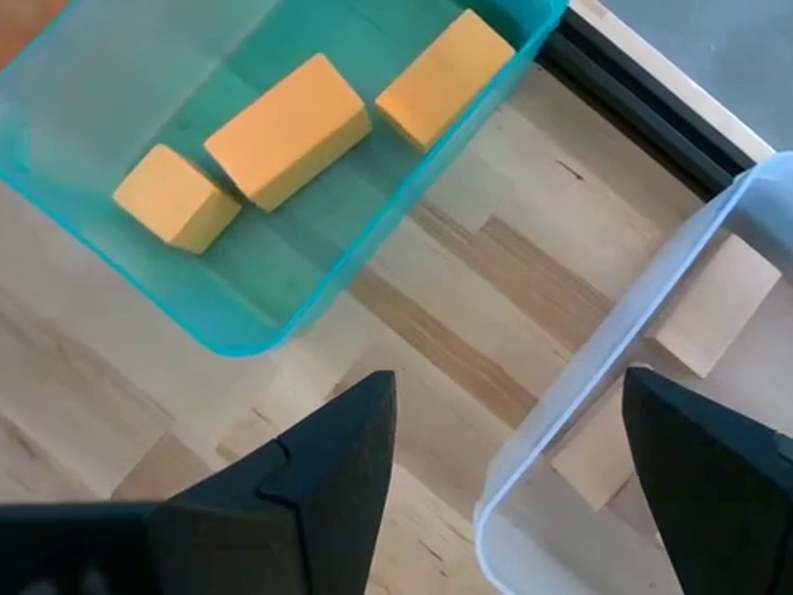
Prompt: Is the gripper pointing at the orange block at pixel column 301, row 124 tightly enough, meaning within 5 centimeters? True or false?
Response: False

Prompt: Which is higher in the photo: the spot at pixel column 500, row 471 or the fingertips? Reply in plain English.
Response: In the photo, the fingertips appear higher than the spot at pixel column 500, row 471.

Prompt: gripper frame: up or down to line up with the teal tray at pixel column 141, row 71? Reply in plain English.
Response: In the gripper's own frame, the vertical direction toward the teal tray at pixel column 141, row 71 is up.

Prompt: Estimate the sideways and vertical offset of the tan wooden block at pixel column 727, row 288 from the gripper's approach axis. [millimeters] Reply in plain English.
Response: To line the gripper up with the tan wooden block at pixel column 727, row 288 in its own frame, it should move 107 millimeters right and 24 millimeters down.

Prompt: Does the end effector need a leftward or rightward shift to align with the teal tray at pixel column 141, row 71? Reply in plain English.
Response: The teal tray at pixel column 141, row 71 lies to the gripper's left.

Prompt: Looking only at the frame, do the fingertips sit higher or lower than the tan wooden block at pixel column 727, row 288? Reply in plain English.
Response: The fingertips are lower in the frame.

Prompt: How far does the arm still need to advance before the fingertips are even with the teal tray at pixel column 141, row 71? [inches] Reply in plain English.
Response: Along the gripper's pointing direction, the teal tray at pixel column 141, row 71 lies ahead of the fingertips by 5.9 inches.

